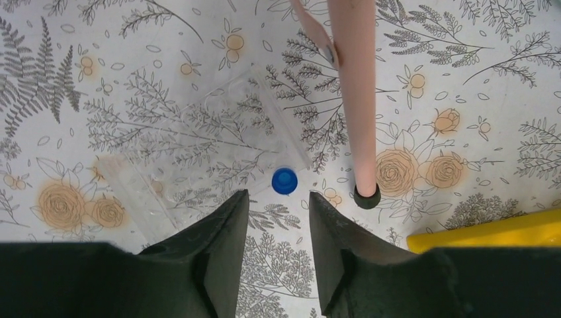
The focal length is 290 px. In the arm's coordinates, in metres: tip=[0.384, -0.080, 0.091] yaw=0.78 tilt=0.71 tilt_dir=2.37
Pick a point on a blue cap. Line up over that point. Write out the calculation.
Blue cap: pixel (285, 179)
Spot straight below the gripper: (281, 169)
Offset right in the picture ≈ 0.004 m
Offset up in the picture ≈ 0.010 m (measured parallel to the ground, though from here the point appears below the landing spot)
Picture right, in the arm's axes = (cos(yaw), sin(yaw)) = (cos(0.78), sin(0.78)) = (0.711, 0.703)
Picture up, in the arm's axes = (-sin(yaw), cos(yaw)) = (-0.703, 0.711)
Move = offset right × picture right + offset up × picture up = 0.004 × (0.711, 0.703) + 0.010 × (-0.703, 0.711) = (-0.004, 0.010) m
New position = tip + move = (0.384, -0.080) + (-0.004, 0.010) = (0.380, -0.070) m
Distance to move = √((-0.004)² + 0.010²) = 0.011 m
Lined up before the move (within 0.02 m)? 0.011 < 0.02, so yes
